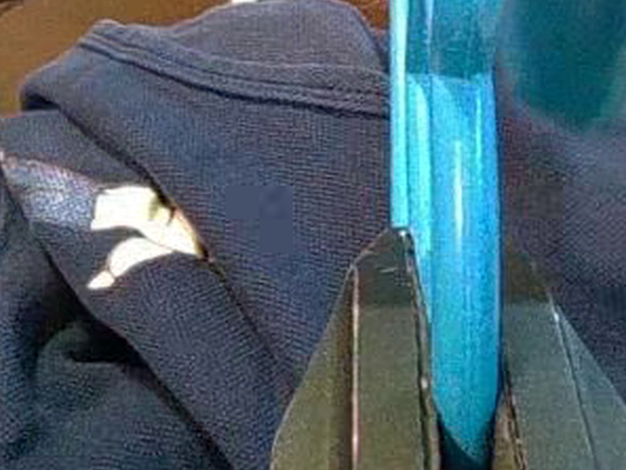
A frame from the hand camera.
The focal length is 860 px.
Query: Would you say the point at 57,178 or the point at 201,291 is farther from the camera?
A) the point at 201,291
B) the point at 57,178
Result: B)
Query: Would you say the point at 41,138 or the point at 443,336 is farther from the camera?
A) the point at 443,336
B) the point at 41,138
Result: B)
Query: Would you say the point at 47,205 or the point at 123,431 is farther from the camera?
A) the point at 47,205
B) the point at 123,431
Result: A)
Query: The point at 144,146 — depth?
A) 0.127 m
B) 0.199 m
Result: B)
